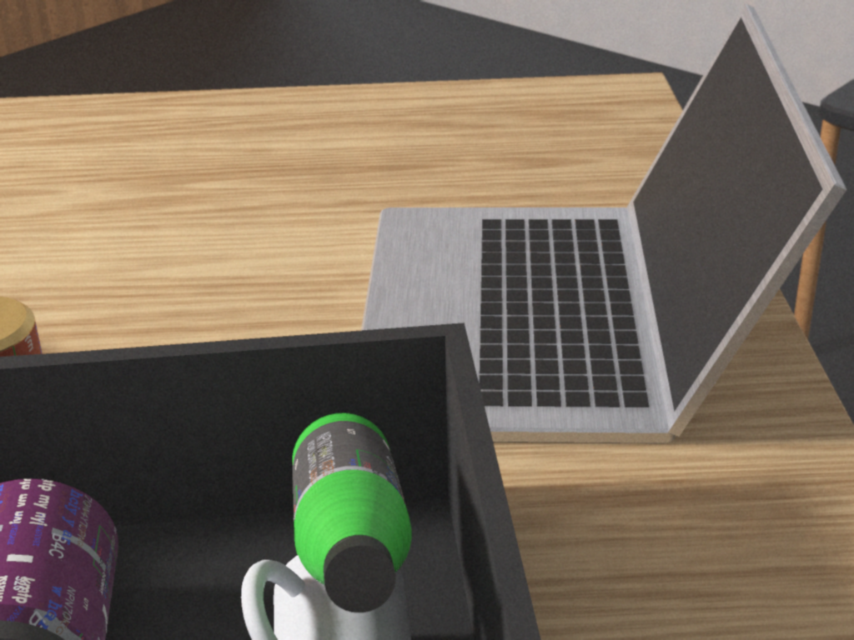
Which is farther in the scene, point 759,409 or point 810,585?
point 759,409

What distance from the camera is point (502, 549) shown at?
0.585 metres

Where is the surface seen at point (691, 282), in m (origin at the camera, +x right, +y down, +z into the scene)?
(0.180, -0.026, 0.893)

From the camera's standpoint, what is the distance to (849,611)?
71.4 centimetres

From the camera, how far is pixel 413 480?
787 mm

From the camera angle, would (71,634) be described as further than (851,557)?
No

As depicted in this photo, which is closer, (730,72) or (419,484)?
(419,484)

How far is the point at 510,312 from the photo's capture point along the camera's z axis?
96.0 centimetres

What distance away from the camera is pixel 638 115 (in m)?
1.292

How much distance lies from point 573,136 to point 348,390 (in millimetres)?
579

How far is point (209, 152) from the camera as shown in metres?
1.239

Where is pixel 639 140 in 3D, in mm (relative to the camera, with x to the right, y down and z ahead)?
(200, -170, 1242)

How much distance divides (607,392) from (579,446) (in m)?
0.049

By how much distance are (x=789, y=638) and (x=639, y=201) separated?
46.0 cm

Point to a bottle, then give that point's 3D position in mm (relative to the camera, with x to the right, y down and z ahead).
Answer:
(349, 511), at (-34, 84, 577)

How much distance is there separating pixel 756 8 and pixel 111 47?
67.57 inches

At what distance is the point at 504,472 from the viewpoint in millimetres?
822

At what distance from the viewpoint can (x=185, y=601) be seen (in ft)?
2.386
